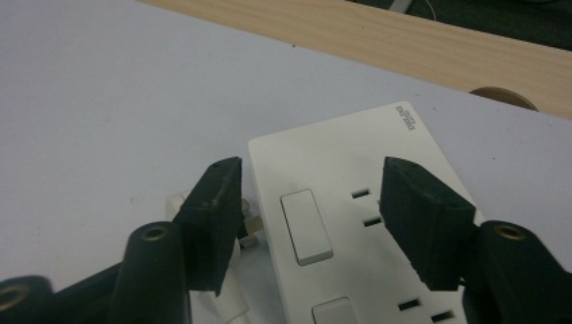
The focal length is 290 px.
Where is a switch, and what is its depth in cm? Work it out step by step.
Position in the image: (310, 240)
Opposite edges: (297, 192), (316, 261)
Apparent span = √((316 - 297)² + (261 - 192)²) = 72 px
True span ≈ 2.9 cm
Depth = focal length × true span / apparent span = 290 × 2.9 / 72 = 11.7 cm
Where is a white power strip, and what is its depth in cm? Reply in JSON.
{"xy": [348, 280], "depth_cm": 10.6}
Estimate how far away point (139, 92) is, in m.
0.196
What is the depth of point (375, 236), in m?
0.113
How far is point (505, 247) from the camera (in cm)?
6.0
